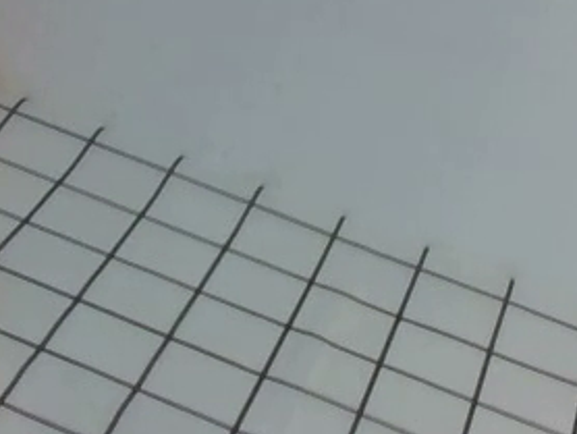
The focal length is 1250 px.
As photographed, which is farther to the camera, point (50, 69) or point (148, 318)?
point (50, 69)

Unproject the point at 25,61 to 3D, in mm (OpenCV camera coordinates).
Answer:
(-145, -86, 691)

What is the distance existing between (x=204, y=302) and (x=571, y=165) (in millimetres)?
194

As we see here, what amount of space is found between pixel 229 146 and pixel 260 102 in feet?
0.112

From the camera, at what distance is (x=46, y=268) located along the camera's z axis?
1.955 feet

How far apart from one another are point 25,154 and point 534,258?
27.3 centimetres

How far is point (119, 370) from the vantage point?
553 millimetres

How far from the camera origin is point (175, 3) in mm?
646

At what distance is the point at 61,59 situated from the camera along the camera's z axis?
2.245ft

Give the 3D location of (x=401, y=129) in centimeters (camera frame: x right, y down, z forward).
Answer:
(5.7, -4.4, 65.0)

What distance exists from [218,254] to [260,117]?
0.084m

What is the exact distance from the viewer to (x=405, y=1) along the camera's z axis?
612 millimetres

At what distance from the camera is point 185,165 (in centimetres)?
68.0

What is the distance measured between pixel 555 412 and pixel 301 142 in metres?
0.190

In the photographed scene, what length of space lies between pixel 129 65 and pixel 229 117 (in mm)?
60

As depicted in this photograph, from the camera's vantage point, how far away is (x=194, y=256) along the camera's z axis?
62.6 cm

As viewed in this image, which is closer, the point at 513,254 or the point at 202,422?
the point at 202,422

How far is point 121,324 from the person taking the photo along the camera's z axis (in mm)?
575

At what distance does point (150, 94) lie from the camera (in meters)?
0.680

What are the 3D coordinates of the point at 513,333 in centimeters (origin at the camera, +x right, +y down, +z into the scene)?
(11.4, 5.9, 64.5)

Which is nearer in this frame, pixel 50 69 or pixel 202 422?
pixel 202 422
